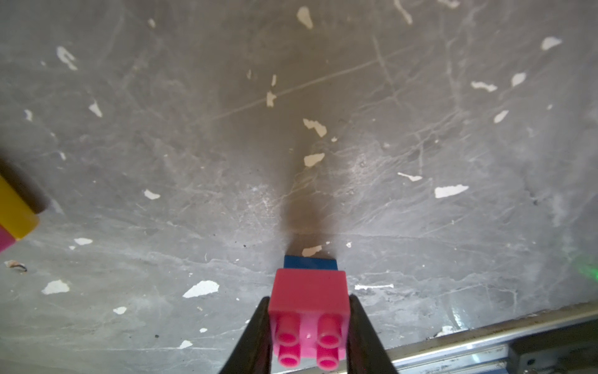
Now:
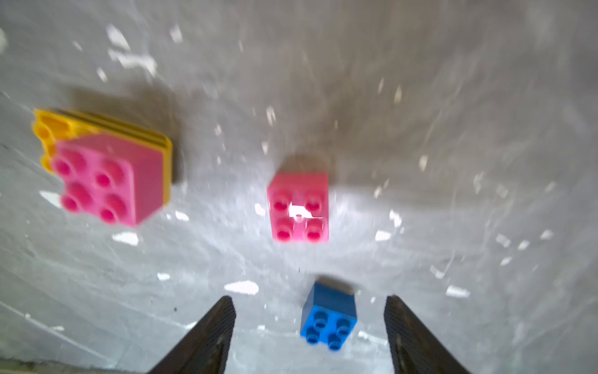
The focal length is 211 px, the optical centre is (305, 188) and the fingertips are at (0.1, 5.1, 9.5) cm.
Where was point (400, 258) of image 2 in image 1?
[352, 177]
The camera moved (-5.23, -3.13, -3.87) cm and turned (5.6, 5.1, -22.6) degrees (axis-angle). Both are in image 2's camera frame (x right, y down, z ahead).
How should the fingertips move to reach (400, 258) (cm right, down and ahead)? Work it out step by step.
Same point in image 1: (352, 177)
Lens distortion: small
Corrected for the turn = (352, 177) rotated by (-5.6, -5.1, 22.6) degrees = (330, 212)
Parallax in x = 330 − 400 = -70 px
Pixels from centre = 330 − 305 = 25 px
Depth = (focal length × move right − pixels from centre × move ahead) / parallax = (211 × (-5.23) − 25 × (-3.87)) / (-70) = (-1103.53 − (-96.75)) / (-70) = -1006.78 / (-70) = 14.4 cm
Right of the camera ≈ 6.4 cm
Down from the camera ≈ 4.4 cm
From the fingertips = (right, down, depth) − fingertips = (6.4, 4.4, 14.4) − (0.1, 5.1, 9.5) = (6.3, -0.7, 4.9) cm
Between the fingers? no
